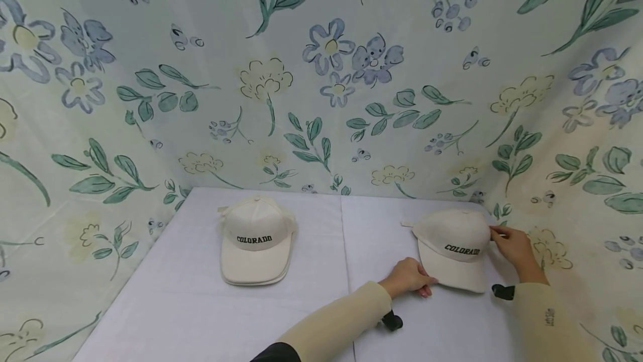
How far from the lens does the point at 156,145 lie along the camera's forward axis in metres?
0.654

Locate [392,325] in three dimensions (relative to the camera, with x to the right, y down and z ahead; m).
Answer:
(0.154, 0.331, 0.484)

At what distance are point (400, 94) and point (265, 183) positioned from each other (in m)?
0.491

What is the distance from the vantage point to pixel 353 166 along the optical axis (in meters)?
0.722

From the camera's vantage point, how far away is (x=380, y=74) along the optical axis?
518 millimetres

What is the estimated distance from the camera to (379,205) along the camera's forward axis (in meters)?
0.796

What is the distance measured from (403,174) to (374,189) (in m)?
0.110

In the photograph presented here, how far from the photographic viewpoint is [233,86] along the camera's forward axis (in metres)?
0.539

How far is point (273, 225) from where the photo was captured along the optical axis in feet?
1.823

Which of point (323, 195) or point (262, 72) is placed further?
point (323, 195)

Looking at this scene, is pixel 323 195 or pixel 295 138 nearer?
pixel 295 138

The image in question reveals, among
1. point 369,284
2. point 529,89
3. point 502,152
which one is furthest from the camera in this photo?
point 502,152

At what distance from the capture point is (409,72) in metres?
0.520

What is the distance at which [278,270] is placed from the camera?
560 millimetres

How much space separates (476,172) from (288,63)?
65.0 centimetres

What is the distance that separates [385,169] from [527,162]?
39.1 cm

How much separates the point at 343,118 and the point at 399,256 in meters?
0.436

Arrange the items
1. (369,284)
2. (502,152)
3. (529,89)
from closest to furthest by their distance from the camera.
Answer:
(369,284), (529,89), (502,152)

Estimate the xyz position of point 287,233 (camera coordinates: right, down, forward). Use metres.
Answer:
(-0.075, 0.150, 0.600)

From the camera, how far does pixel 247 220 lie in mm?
543

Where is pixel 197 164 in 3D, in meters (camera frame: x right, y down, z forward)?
(-0.368, -0.054, 0.726)

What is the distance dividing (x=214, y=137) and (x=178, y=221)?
0.292 m

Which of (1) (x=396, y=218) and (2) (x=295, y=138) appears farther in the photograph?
(1) (x=396, y=218)
